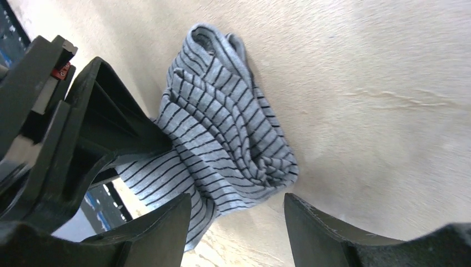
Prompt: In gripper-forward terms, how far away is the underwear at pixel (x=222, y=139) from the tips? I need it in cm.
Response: Something like 2.5 cm.

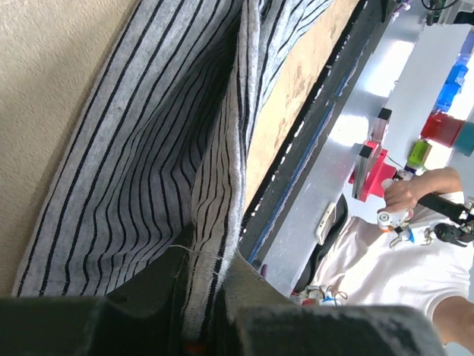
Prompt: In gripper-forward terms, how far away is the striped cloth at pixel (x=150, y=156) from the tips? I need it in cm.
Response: Something like 2.3 cm.

